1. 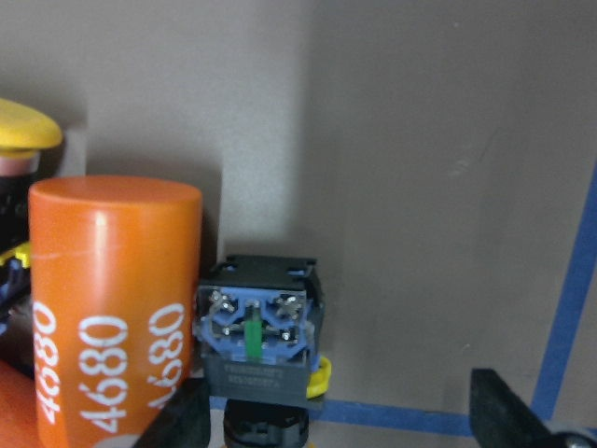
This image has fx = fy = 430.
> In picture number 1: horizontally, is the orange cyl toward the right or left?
left
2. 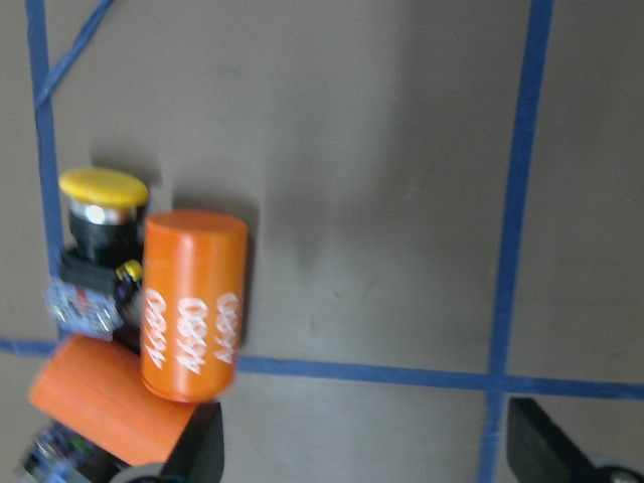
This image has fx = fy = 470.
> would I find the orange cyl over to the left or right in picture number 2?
left
